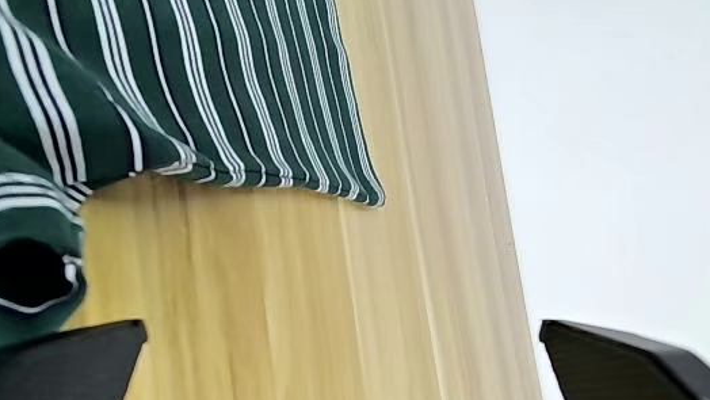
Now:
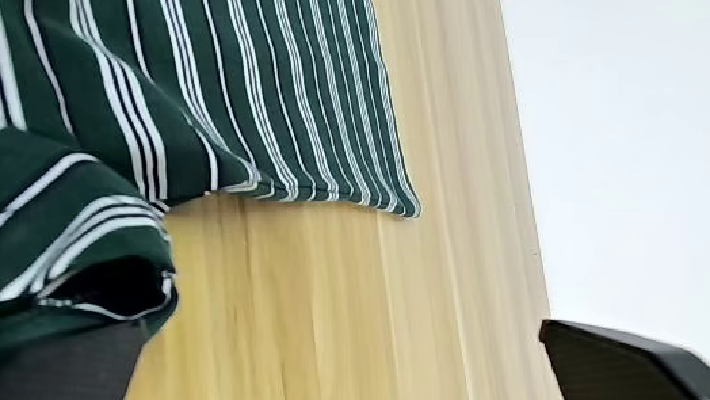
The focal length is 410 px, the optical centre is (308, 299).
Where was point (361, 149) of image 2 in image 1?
[319, 134]
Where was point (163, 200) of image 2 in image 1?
[82, 182]
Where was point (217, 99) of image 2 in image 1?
[150, 77]
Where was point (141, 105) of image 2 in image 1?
[51, 78]
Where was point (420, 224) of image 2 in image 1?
[386, 213]
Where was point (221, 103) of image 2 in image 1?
[155, 82]
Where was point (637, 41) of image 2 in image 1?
[602, 27]
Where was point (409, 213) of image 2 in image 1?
[373, 201]
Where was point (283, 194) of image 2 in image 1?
[227, 178]
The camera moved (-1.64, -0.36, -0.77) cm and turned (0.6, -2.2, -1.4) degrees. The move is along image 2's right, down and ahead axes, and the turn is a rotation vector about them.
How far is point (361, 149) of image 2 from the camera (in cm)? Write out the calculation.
Same point in image 1: (319, 134)
Lens distortion: small
Without the rotation = (319, 134) rotated by (-0.6, 2.2, 1.4) degrees = (339, 139)
Parallax in x = 339 − 361 = -22 px
Pixels from centre = 339 − 308 = 31 px
Depth = (focal length × move right − pixels from centre × move ahead) ÷ parallax = (410 × (-1.64) − 31 × (-0.77)) ÷ (-22) = (-672.4 − (-23.87)) ÷ (-22) = -648.53 ÷ (-22) = 29.5 cm
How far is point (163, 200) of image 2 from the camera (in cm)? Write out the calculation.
Same point in image 1: (82, 182)
Lens distortion: small
Without the rotation = (82, 182) rotated by (-0.6, 2.2, 1.4) degrees = (106, 184)
Parallax in x = 106 − 163 = -57 px
Pixels from centre = 106 − 308 = -202 px
Depth = (focal length × move right − pixels from centre × move ahead) ÷ parallax = (410 × (-1.64) − (-202) × (-0.77)) ÷ (-57) = (-672.4 − 155.54) ÷ (-57) = -827.94 ÷ (-57) = 14.5 cm
